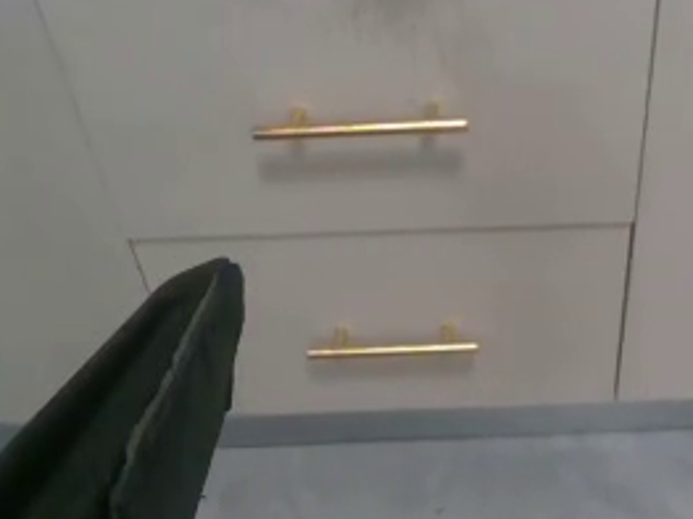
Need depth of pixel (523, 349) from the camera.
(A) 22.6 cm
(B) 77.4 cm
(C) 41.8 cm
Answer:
(B)
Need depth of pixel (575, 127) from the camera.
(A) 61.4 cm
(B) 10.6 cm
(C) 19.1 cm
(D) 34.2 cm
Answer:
(A)
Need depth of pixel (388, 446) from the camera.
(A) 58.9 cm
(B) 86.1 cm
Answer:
(B)
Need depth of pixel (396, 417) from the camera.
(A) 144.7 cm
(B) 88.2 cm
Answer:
(B)
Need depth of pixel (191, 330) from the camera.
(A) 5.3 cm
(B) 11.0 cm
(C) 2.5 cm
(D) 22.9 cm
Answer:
(B)
